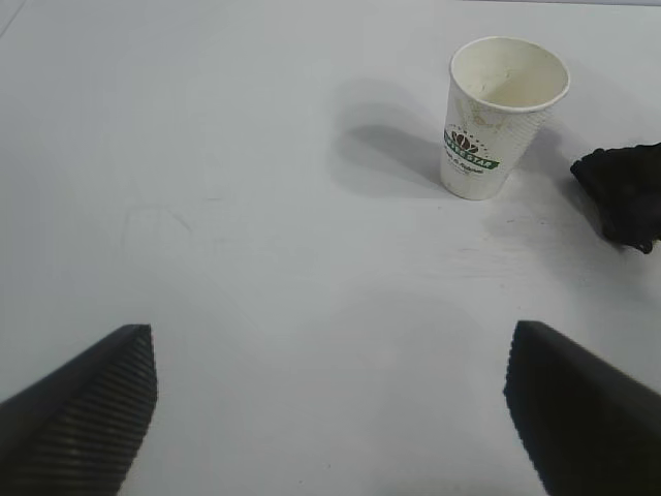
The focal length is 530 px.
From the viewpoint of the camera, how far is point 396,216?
45.1 centimetres

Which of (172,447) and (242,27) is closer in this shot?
(172,447)

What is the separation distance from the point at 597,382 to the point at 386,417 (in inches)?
10.83

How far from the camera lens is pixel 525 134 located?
396mm

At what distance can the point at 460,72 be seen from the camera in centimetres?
41.9

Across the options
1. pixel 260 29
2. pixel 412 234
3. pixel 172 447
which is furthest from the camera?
pixel 260 29

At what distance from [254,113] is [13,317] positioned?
10.59 inches

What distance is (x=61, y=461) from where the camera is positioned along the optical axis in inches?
3.05

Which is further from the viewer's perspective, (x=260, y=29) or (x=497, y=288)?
(x=260, y=29)

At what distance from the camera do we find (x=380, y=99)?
21.11 inches

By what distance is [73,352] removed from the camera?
37.4 centimetres

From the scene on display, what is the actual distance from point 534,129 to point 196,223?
0.900 ft

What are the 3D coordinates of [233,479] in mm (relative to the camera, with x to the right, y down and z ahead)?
(-63, 150, 329)

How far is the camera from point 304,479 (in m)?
0.329

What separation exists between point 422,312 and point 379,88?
257 millimetres

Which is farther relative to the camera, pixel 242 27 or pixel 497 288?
pixel 242 27

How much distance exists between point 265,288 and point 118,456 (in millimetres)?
310

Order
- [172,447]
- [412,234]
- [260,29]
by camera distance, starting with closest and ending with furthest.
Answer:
[172,447] → [412,234] → [260,29]

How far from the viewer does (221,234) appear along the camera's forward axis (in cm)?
43.6

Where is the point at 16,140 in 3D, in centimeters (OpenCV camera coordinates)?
(-29.1, -8.6, 48.8)

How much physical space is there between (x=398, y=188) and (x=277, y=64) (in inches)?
8.05

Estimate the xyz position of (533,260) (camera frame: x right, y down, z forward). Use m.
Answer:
(0.156, 0.021, 0.426)

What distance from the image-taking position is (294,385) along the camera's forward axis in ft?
1.192
